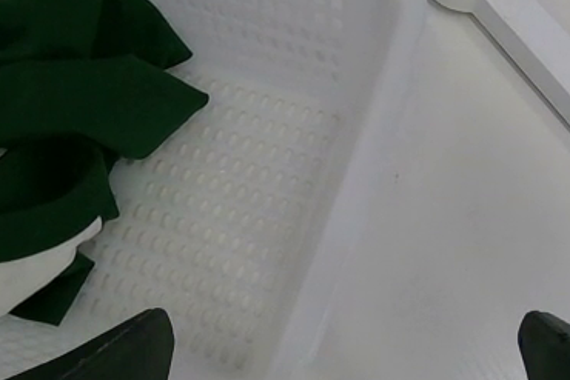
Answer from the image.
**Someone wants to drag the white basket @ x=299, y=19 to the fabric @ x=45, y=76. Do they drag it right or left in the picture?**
left

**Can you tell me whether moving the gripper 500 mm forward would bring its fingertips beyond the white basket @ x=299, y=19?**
Yes

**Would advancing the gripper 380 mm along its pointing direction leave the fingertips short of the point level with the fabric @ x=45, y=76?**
No

